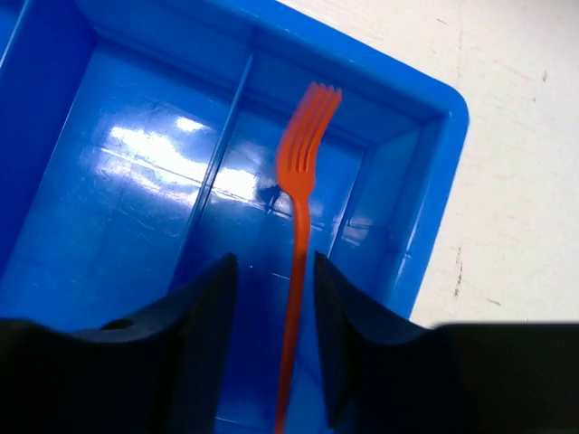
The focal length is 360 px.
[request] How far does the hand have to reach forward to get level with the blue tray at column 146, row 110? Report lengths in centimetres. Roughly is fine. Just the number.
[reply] 9
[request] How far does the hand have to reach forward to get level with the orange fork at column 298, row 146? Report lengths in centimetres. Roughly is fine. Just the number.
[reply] 6
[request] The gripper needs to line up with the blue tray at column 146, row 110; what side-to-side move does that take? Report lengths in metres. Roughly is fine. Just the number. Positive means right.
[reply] -0.07
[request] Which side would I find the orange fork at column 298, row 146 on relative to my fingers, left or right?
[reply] right
